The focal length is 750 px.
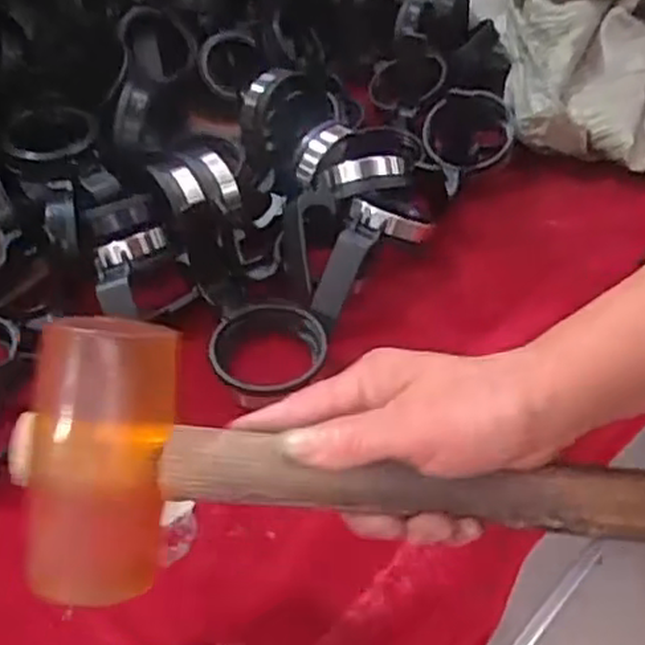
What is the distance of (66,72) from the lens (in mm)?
603

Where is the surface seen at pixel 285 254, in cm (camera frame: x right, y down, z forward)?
(-2.5, -4.5, 51.1)

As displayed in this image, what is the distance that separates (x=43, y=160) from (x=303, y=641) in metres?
0.369

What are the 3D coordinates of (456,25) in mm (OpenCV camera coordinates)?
(125, -276, 713)

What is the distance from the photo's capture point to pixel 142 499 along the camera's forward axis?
0.291m

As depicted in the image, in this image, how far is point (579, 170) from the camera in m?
0.617

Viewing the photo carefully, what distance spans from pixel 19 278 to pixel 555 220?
15.79 inches

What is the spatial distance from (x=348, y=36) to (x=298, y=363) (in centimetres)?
43.7

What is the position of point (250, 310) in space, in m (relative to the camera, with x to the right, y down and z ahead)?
(-0.047, -0.007, 0.491)

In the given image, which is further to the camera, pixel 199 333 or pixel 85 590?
pixel 199 333

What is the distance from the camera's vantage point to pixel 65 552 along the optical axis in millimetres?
285

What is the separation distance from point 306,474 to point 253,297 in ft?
0.752

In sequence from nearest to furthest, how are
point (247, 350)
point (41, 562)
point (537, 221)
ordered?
point (41, 562)
point (247, 350)
point (537, 221)

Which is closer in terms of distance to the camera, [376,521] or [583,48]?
[376,521]

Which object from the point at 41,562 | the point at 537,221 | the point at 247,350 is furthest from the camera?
the point at 537,221

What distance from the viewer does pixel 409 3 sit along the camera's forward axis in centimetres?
73.9

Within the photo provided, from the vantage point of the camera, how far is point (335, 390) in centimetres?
30.3

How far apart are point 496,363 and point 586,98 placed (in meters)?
0.419

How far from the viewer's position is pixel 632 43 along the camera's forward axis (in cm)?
67.0

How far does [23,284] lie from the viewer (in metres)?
0.527

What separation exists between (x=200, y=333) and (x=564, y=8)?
0.423 m

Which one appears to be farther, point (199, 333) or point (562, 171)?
point (562, 171)

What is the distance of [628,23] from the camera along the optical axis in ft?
2.235
